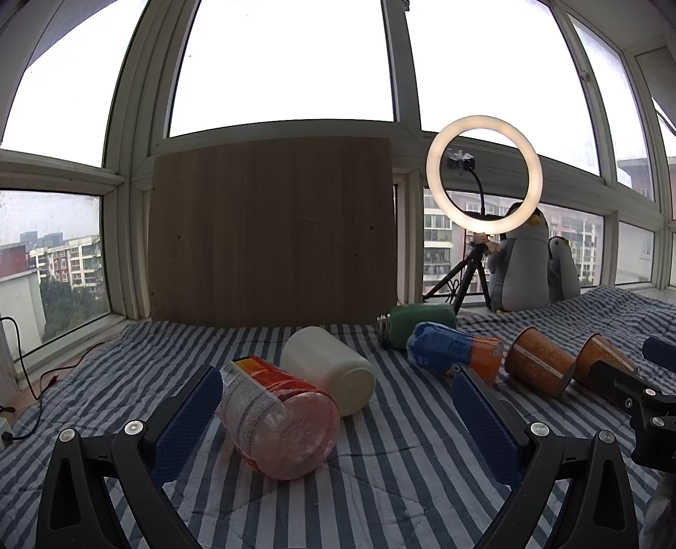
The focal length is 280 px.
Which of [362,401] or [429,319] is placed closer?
[362,401]

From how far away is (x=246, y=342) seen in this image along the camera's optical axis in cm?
45.7

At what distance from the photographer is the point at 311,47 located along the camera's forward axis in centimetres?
55.9

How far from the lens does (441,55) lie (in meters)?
0.592

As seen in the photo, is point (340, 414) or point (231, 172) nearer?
point (340, 414)

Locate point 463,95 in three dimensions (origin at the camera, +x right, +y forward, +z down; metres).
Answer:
(0.354, 0.617, -0.514)

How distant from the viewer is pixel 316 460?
18.8 centimetres

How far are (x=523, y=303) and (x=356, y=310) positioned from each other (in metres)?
0.422

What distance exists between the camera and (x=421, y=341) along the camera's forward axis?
0.348 metres

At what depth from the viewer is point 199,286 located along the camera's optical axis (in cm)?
54.8

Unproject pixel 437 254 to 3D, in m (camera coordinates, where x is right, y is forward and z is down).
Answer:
(0.256, 0.687, -0.053)

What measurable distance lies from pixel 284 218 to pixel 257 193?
80mm

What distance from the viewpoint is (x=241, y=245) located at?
0.550 metres

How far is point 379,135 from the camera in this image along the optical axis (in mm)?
582

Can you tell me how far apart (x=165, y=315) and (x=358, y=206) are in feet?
1.616

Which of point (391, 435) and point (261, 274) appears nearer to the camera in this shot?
point (391, 435)

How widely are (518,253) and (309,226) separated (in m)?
0.509

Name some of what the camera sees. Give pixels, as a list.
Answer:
- clear red-labelled cup (278, 418)
